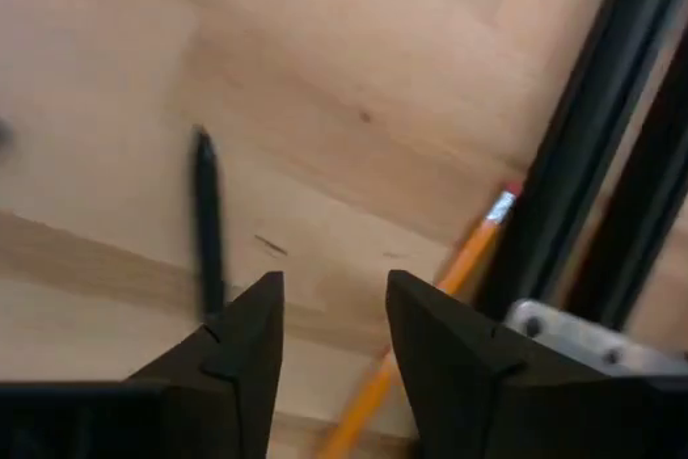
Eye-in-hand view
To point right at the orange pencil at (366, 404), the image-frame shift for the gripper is down.
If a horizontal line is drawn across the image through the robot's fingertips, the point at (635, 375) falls below it.
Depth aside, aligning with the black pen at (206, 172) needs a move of 0.043 metres to the left and 0.021 metres up.
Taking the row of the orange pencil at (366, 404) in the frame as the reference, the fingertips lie above it.
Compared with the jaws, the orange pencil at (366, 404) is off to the right.
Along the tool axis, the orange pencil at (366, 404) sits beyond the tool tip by 0.050 metres.
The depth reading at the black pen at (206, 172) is 0.143 metres.
